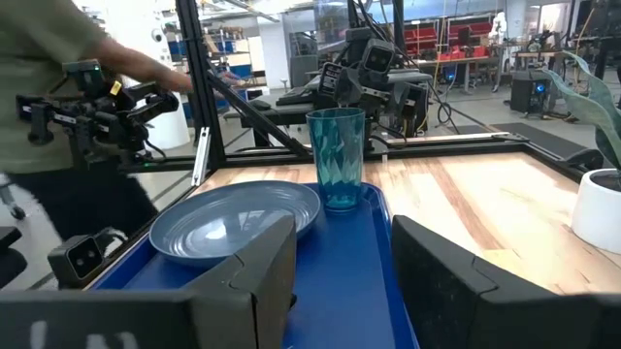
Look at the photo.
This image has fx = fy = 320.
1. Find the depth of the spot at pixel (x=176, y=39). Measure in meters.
3.690
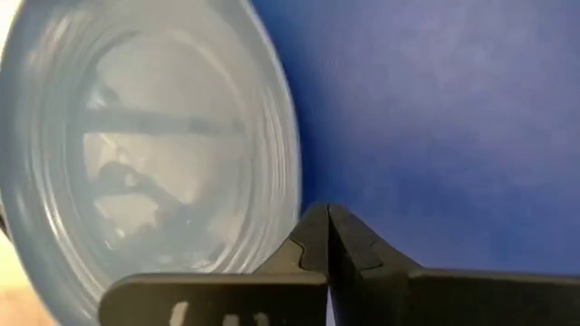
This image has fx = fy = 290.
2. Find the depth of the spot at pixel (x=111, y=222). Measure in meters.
0.195
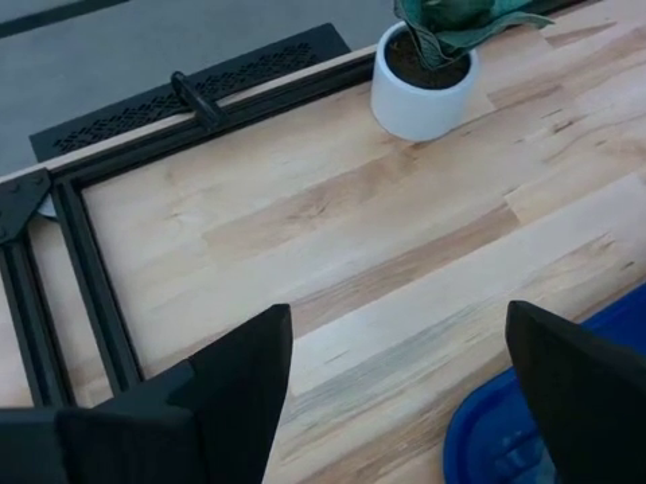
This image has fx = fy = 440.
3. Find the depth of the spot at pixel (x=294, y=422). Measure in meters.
0.361
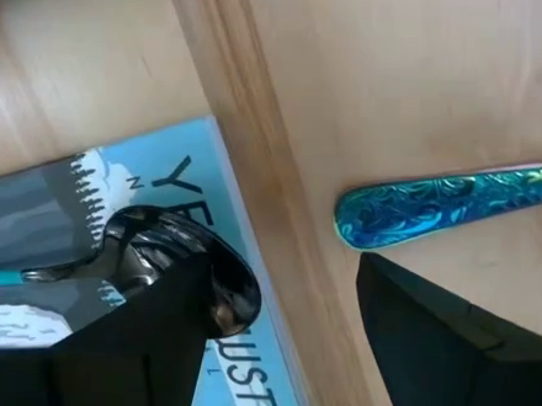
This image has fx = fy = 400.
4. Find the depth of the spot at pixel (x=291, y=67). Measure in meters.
0.103
